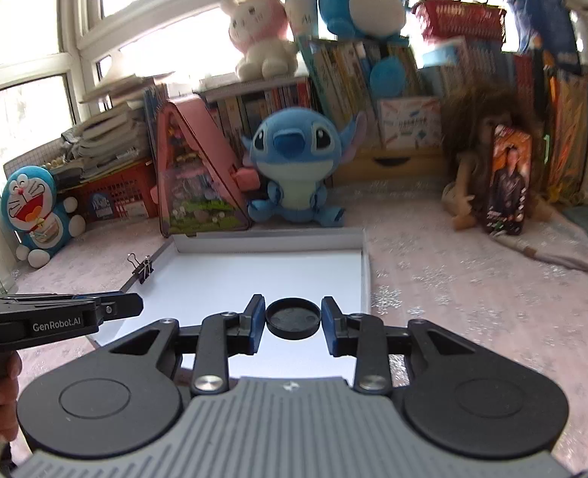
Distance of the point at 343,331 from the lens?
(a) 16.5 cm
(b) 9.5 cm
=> b
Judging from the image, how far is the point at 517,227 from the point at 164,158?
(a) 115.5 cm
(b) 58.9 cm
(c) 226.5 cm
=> b
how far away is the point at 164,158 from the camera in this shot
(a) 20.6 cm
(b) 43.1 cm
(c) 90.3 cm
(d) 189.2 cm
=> b
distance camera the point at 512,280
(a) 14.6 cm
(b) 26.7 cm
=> b
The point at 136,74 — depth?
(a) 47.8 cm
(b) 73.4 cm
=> a
